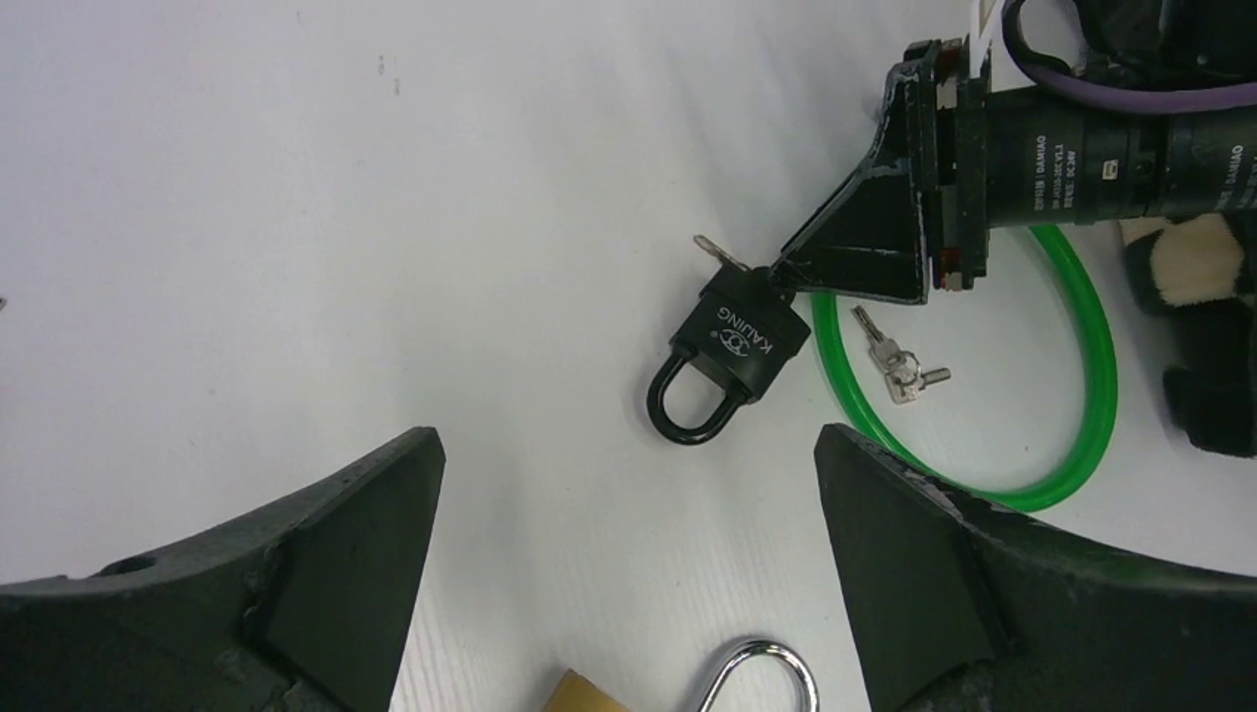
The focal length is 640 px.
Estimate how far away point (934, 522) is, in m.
0.09
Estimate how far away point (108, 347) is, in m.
0.27
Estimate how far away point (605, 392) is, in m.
0.31
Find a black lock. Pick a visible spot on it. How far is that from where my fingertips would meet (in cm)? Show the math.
Where the fingertips would meet: pixel (630, 439), depth ~ 14.9 cm
Black lock: pixel (744, 333), depth ~ 31.0 cm
Ahead = object depth - fingertip depth = 31.0 - 14.9 = 16.1 cm
Right of the fingertips ~ 5.3 cm
Down from the fingertips ~ -3.1 cm
Total distance = sqrt(ahead**2 + right**2 + down**2) = sqrt(16.1**2 + 5.3**2 + (-3.1)**2) = 17.2 cm
